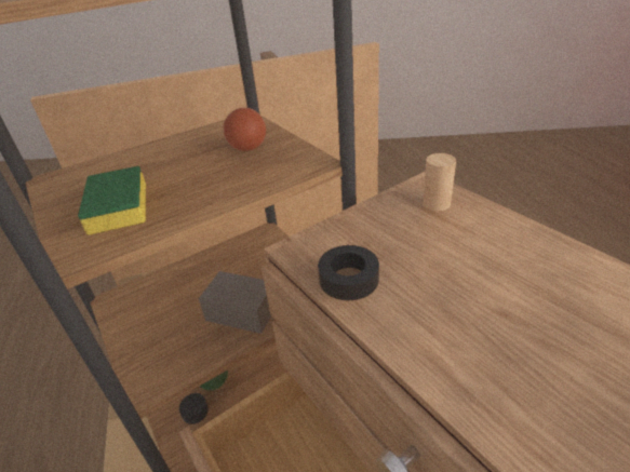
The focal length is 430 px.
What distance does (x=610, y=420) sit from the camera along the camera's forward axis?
0.284 m

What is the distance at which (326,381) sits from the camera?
1.415ft

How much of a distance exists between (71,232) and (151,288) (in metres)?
0.267

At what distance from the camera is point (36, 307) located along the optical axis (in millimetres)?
2069

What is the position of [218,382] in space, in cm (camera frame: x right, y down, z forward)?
(-17.2, 26.3, 78.0)

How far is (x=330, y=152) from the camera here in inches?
42.60

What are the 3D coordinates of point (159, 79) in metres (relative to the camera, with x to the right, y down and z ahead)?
(-0.314, -0.316, 0.868)

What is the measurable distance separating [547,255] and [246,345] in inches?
15.46

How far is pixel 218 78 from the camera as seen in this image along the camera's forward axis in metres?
0.901

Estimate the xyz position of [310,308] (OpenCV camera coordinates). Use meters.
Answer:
(-0.004, 0.066, 0.397)

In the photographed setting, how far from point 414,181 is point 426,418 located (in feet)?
1.021

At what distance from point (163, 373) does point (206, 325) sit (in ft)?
0.293

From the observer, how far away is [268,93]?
951 mm

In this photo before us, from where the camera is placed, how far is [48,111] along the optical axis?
0.840 meters

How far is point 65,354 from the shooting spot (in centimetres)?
182.4

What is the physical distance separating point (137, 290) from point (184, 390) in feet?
0.736

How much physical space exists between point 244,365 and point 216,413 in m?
0.104

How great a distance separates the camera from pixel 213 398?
794mm
